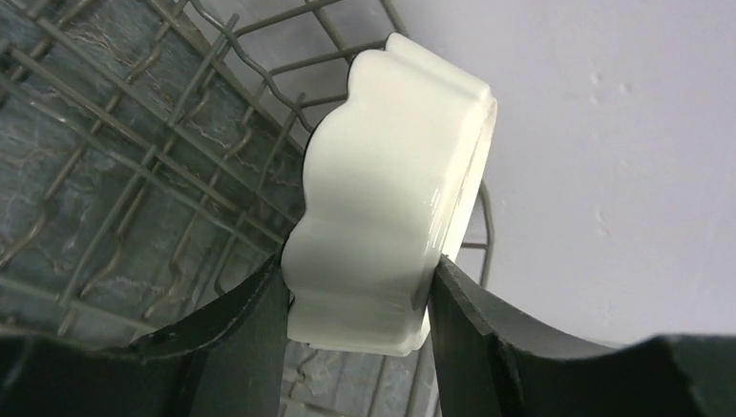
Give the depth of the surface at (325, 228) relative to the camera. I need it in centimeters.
12.5 centimeters.
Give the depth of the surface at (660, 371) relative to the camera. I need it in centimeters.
3.5 centimeters.
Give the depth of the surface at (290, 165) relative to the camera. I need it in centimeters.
26.2 centimeters.
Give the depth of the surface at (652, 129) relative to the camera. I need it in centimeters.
21.9 centimeters.
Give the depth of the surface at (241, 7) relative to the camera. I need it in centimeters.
21.0 centimeters.
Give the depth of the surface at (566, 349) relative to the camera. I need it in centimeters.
6.3 centimeters.
